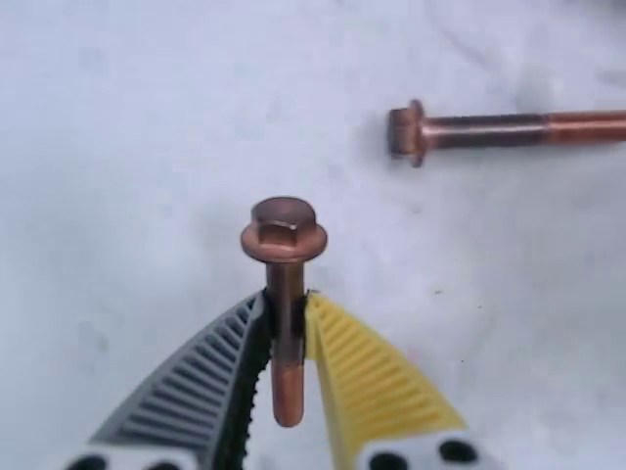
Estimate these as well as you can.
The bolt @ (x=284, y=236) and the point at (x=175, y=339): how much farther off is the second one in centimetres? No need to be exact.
My estimate is 9 cm.
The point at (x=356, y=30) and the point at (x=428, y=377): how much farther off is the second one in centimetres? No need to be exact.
My estimate is 4 cm.
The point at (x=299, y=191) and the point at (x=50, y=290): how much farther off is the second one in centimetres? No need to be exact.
My estimate is 3 cm.
